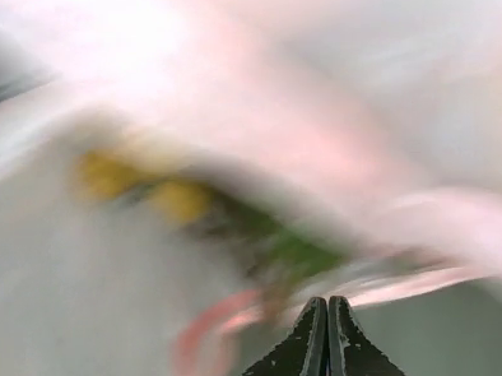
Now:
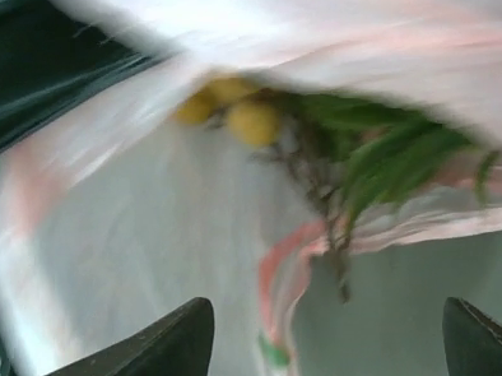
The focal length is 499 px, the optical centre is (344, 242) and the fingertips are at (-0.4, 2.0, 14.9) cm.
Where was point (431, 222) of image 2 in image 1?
[364, 287]
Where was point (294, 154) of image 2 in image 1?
[222, 230]
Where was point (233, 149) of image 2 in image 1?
[152, 226]
